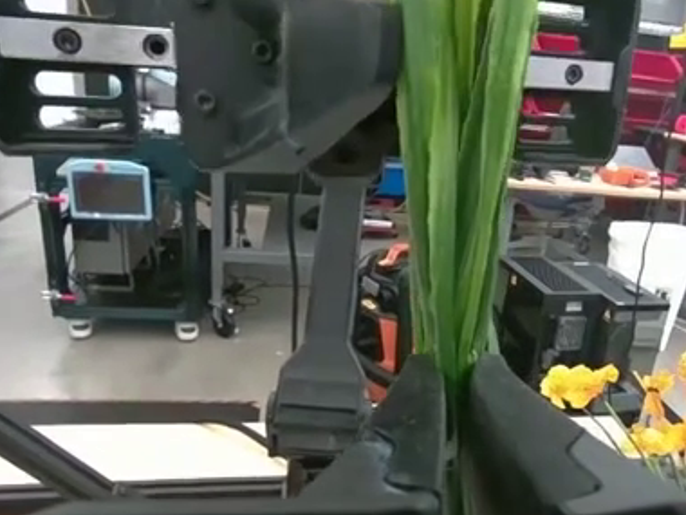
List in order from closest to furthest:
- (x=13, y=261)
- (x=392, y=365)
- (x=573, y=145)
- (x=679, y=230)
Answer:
(x=573, y=145)
(x=392, y=365)
(x=679, y=230)
(x=13, y=261)

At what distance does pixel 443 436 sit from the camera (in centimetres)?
7.2

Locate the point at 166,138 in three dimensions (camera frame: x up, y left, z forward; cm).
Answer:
(47.0, 68.6, 240.8)

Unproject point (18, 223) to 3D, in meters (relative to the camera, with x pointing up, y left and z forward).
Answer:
(0.217, 2.070, 3.990)

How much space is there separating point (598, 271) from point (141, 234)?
6.557ft

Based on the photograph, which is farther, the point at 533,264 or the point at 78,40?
the point at 533,264

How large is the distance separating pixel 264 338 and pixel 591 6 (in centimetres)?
259.9

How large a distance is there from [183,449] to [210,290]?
2.269 meters

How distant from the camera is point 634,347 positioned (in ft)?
6.963

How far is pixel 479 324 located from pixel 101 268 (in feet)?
9.101

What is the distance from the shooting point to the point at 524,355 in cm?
221.2

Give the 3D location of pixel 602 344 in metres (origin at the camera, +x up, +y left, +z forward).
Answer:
(-0.319, -0.956, 2.050)

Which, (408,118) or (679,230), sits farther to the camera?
(679,230)

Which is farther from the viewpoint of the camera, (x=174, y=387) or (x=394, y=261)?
(x=174, y=387)

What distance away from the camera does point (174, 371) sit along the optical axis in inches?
94.59

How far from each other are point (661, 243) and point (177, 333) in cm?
220.7

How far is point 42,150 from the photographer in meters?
0.159

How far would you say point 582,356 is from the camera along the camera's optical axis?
2.100 metres

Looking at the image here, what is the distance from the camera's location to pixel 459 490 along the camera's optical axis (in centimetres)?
9.4

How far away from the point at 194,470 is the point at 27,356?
85.60 inches

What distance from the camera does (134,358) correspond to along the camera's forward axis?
2.481 meters

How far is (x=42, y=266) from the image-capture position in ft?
10.982

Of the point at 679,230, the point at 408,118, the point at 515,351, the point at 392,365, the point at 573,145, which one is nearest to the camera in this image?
the point at 408,118
